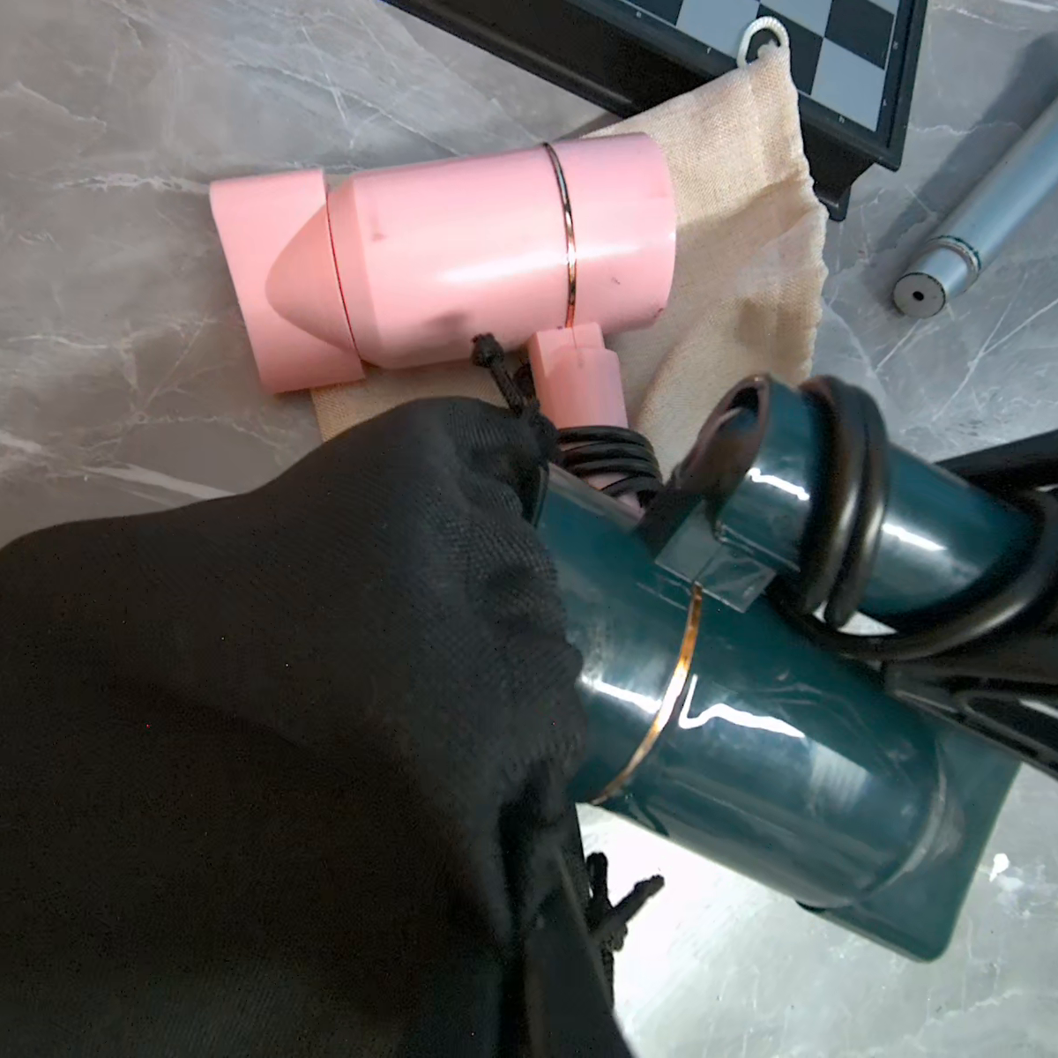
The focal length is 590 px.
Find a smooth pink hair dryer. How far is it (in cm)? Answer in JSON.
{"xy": [524, 244], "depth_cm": 20.0}
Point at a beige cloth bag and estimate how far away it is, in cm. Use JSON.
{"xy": [741, 317], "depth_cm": 23.8}
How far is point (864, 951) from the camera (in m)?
0.253
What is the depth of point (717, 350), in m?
0.248
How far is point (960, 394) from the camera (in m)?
0.316
